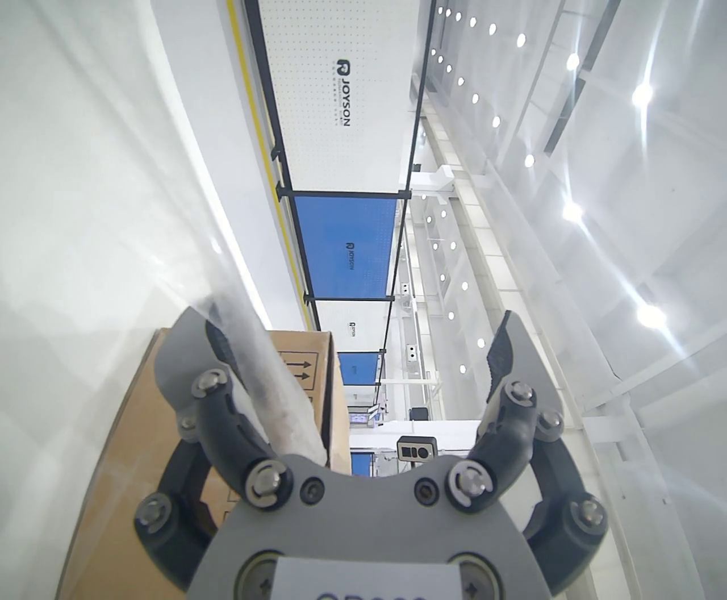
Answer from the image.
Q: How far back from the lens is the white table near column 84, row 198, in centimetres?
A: 17.2 cm
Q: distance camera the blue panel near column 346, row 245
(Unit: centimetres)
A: 278.7 cm
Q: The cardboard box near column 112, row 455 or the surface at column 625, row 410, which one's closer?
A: The cardboard box near column 112, row 455
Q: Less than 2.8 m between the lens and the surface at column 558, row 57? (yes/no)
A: No
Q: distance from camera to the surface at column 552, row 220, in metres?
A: 5.676 m
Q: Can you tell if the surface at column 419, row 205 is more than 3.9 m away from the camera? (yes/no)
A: Yes
